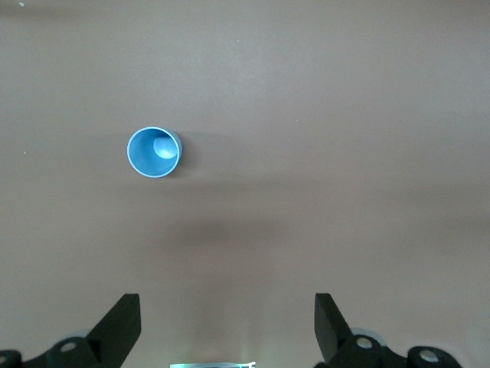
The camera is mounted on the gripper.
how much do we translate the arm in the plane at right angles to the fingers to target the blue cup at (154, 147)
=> Left by 162 millimeters / up by 101 millimeters.
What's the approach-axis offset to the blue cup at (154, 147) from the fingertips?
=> About 394 millimeters.
